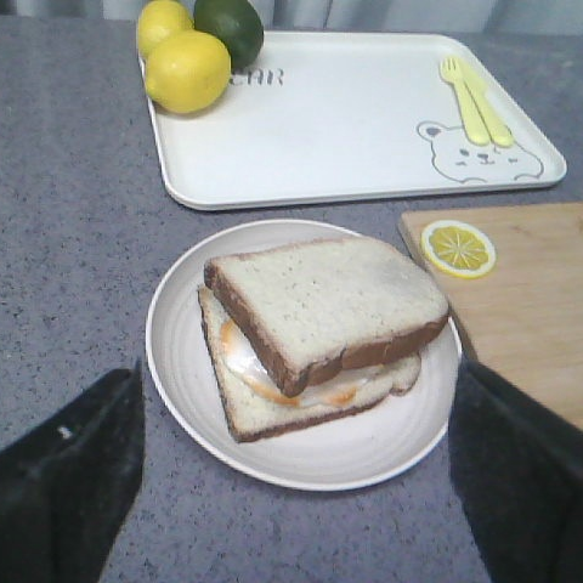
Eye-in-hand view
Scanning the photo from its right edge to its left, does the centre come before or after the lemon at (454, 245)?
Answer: after
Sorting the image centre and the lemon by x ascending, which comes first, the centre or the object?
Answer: the centre
